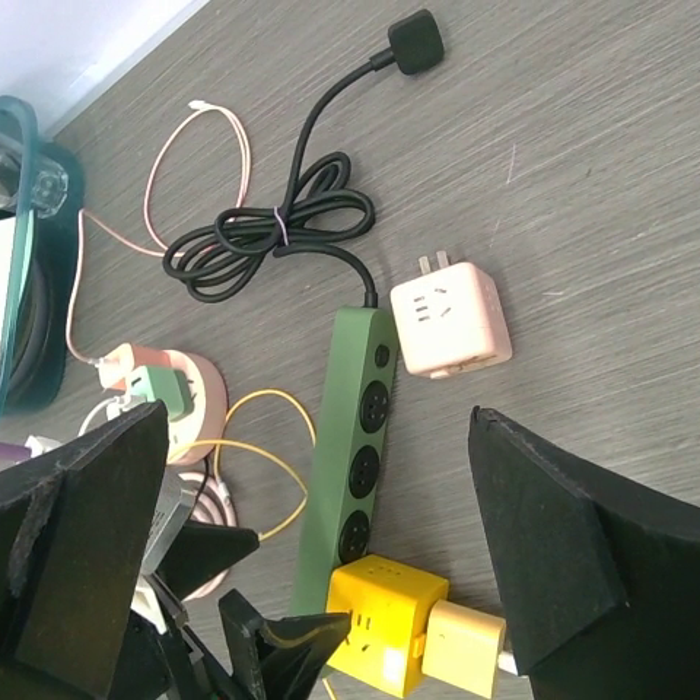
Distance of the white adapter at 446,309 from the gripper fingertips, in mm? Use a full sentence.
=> The distance separating the white adapter at 446,309 from the fingertips is 210 millimeters.
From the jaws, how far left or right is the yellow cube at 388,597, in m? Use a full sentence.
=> Measured sideways from the fingers, the position of the yellow cube at 388,597 is 0.041 meters right.
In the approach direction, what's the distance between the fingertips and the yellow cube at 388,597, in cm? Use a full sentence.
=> Only counting the approach direction, the yellow cube at 388,597 is forward of the fingertip plane by 2.3 centimeters.
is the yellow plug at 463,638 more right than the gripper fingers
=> yes
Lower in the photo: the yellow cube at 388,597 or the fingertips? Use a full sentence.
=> The yellow cube at 388,597 is lower in the photo.
